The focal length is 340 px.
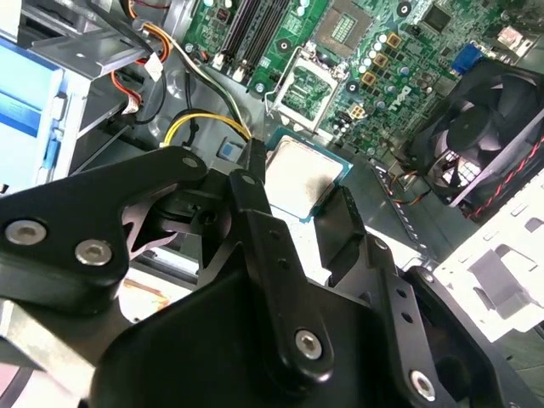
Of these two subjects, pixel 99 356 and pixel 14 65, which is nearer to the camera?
pixel 99 356

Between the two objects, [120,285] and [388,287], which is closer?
[120,285]

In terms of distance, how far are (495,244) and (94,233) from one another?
235mm

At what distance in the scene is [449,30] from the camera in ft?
0.95

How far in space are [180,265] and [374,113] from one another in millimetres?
232

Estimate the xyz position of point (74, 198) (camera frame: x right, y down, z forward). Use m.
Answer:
(-0.043, -0.001, 0.074)

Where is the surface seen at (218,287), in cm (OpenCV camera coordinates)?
(-1.1, 1.9, 7.4)

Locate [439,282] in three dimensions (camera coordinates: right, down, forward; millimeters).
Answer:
(59, 28, 116)

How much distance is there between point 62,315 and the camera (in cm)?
6.1

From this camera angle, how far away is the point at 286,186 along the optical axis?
0.494 feet

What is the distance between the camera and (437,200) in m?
0.28

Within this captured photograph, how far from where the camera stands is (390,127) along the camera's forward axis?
338 mm

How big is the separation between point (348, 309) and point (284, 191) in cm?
7.4

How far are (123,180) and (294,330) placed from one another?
56mm

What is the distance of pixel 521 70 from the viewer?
0.697 feet

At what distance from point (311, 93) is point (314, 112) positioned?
19 millimetres

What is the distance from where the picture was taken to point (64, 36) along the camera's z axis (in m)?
0.20

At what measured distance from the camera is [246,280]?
7.9cm

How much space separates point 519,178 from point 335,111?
174mm

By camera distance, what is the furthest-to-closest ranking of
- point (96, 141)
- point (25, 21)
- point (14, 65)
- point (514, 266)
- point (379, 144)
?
1. point (514, 266)
2. point (379, 144)
3. point (96, 141)
4. point (25, 21)
5. point (14, 65)

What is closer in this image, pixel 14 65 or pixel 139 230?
pixel 139 230

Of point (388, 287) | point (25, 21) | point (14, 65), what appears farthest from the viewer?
point (25, 21)

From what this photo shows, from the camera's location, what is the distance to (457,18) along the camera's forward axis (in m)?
0.29
